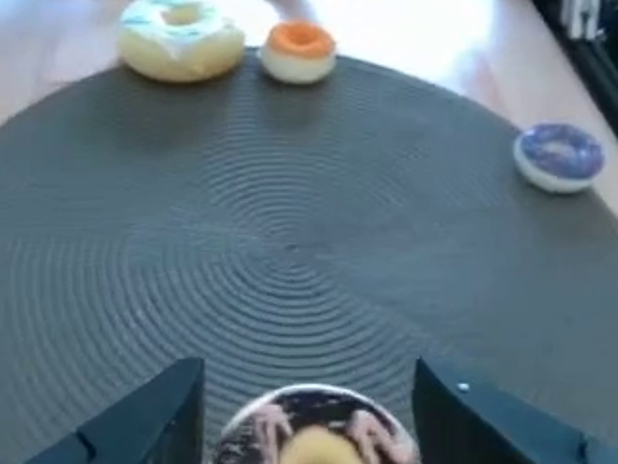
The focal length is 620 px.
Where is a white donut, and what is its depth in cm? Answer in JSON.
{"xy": [180, 33], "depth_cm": 40.1}
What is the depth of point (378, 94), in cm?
43.3
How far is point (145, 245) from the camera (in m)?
0.32
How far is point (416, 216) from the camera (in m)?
0.35
